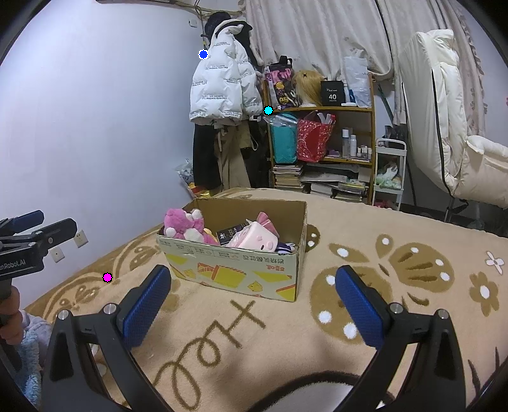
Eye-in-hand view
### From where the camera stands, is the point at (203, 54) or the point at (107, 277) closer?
The point at (107, 277)

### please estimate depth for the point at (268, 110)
1155 millimeters

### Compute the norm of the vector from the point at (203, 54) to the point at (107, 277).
1762 millimeters

